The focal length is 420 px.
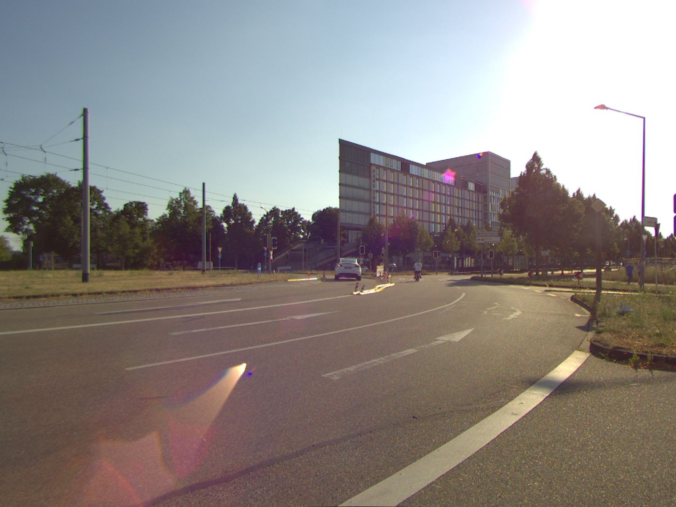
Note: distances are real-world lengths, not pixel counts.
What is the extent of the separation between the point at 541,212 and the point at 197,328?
49.5 meters

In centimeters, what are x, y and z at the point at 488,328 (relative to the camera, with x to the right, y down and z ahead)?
(315, 151, 850)

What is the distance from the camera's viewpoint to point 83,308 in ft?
37.5

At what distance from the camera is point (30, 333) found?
7943mm

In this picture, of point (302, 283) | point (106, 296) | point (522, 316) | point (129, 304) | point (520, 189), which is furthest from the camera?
point (520, 189)

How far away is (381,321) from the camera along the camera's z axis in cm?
945

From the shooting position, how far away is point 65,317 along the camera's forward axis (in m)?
9.91

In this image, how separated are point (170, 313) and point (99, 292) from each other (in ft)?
18.7

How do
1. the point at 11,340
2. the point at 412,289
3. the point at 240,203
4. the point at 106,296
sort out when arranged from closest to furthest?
1. the point at 11,340
2. the point at 106,296
3. the point at 412,289
4. the point at 240,203

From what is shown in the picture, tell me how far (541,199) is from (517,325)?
144 ft

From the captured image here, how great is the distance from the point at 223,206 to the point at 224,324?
63.0 meters

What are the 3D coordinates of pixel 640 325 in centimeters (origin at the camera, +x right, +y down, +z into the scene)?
(580, 134, 761)

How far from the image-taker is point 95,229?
81193mm

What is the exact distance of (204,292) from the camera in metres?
15.9

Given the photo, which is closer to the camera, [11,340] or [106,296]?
[11,340]

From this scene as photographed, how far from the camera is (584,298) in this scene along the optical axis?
1400 cm

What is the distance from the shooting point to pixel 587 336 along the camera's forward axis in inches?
284

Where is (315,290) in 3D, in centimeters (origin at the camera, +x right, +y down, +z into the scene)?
(-92, 152, 1755)

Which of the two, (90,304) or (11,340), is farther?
(90,304)

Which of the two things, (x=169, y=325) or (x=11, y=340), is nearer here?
(x=11, y=340)

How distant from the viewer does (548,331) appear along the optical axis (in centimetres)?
841

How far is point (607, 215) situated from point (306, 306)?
75.3 meters

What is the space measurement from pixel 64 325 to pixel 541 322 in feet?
34.1
